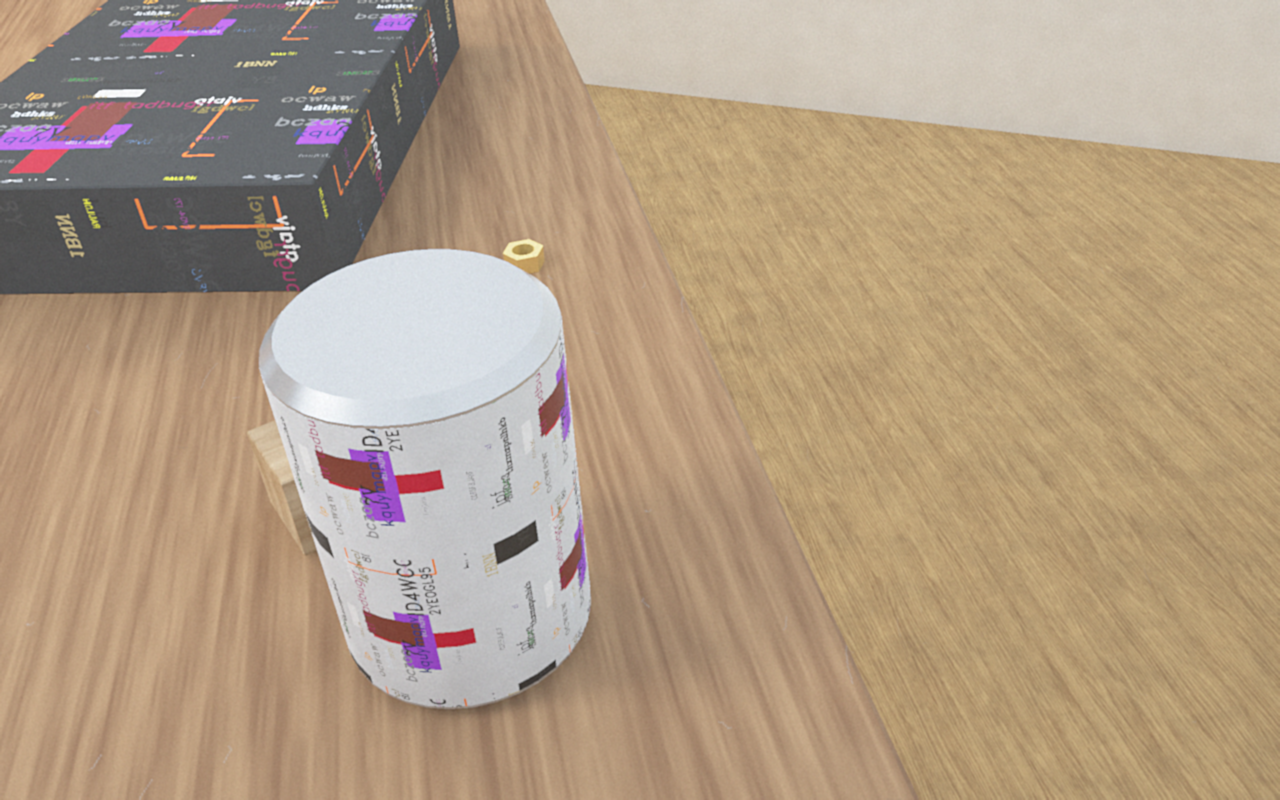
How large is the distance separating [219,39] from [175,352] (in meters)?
0.232

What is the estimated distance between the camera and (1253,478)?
1683 millimetres

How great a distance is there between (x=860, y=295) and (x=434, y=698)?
1920 mm

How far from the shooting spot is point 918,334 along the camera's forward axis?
2.024 meters

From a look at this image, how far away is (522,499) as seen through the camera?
0.885ft

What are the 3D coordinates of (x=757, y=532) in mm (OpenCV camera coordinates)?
(39, 43, 359)

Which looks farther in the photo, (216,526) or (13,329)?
(13,329)

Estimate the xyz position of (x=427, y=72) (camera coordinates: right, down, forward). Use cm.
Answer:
(-12.5, -19.2, 64.1)

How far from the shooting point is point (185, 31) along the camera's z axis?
0.613 metres

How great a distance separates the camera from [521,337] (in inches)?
10.20

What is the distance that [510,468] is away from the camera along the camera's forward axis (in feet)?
0.858

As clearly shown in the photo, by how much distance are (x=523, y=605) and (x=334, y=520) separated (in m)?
0.055

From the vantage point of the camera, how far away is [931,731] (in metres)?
1.353

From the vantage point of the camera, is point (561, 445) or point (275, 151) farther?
point (275, 151)

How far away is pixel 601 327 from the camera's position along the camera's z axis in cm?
45.7

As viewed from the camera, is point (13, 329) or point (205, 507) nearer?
point (205, 507)

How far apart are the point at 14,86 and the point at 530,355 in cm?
44.7
